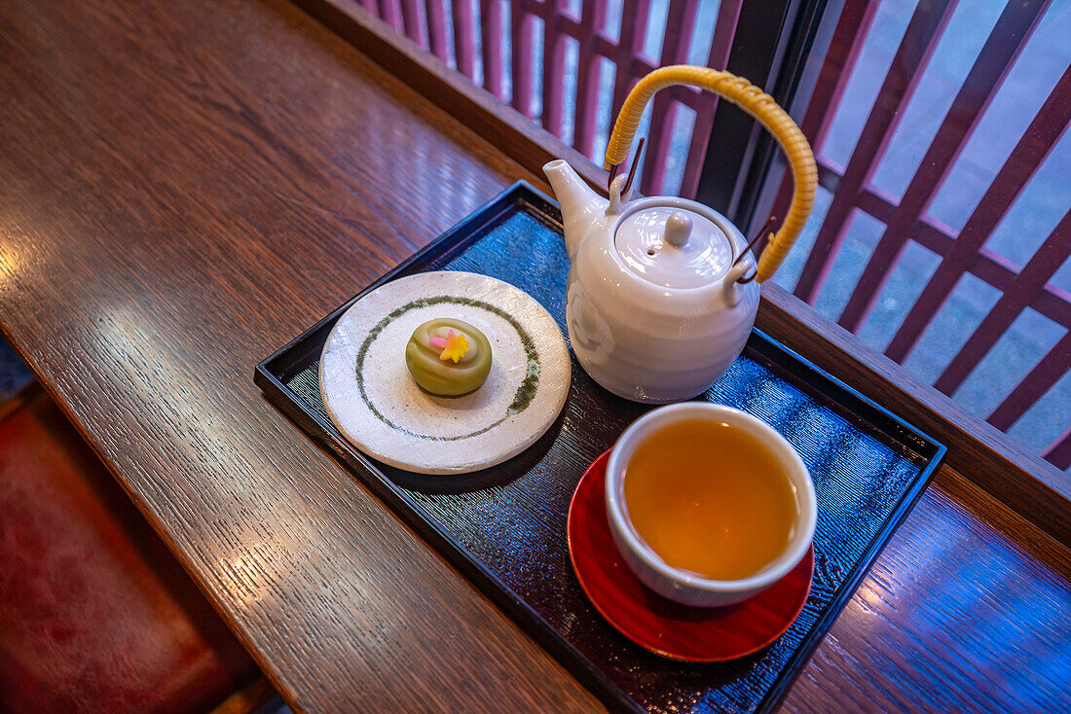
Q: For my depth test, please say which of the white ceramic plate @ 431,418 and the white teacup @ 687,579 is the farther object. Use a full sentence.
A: Of the white ceramic plate @ 431,418 and the white teacup @ 687,579, the more remote from the camera is the white ceramic plate.
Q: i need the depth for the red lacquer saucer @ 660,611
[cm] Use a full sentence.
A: From where the picture was taken, the red lacquer saucer @ 660,611 is about 47.8 cm away.
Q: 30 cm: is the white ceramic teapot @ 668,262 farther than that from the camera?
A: yes
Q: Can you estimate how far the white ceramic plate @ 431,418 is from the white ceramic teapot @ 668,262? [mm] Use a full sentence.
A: Taking depth into account, the white ceramic teapot @ 668,262 and the white ceramic plate @ 431,418 are 153 mm apart.
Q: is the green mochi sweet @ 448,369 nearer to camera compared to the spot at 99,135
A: yes
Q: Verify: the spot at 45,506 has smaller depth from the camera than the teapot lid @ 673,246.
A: no
